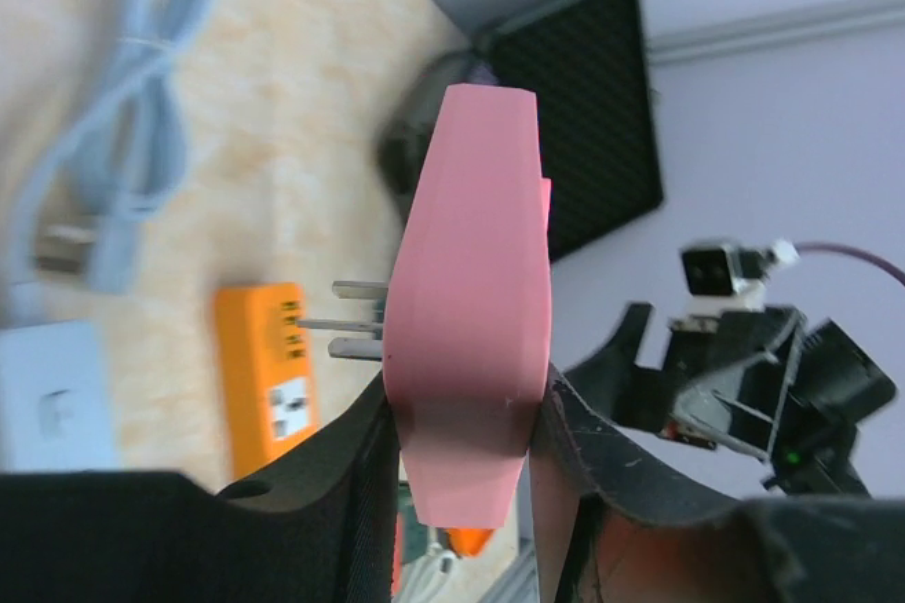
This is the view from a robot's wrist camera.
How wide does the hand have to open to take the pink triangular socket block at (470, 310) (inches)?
Close to 1.2 inches.
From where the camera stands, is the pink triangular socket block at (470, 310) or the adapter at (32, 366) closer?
The pink triangular socket block, I think.
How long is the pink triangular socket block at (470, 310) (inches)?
Probably 4.9 inches.
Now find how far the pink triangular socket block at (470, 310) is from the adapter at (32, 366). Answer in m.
They're about 0.217 meters apart.
